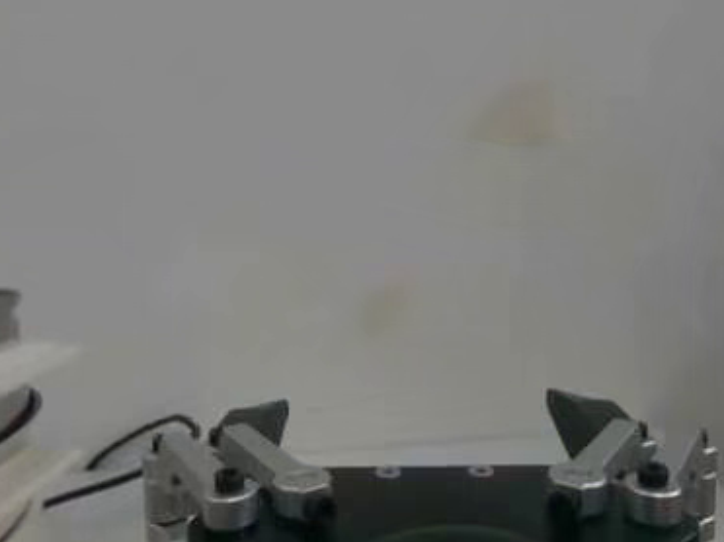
In this image, the depth of point (26, 390) is roughly 42.1 centimetres.
The distance from the camera to point (699, 10) comes out to 60.3 centimetres.
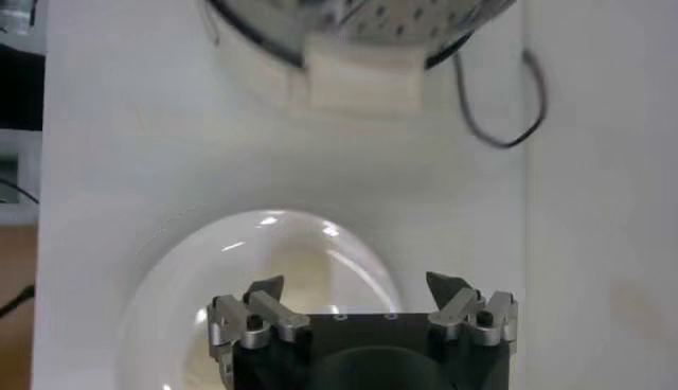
In this image, the depth of point (459, 254) is roughly 46.1 centimetres.
The distance from the camera to point (33, 372) comes out to 34.9 centimetres.
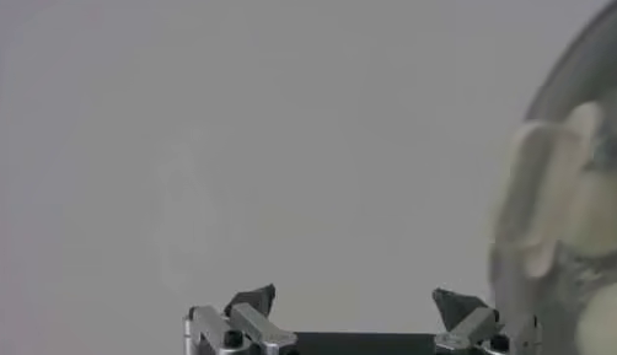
In this image, the depth of point (9, 242) is roughly 65.3 centimetres.
The distance from the camera to point (432, 322) comes out to 59.0 centimetres.
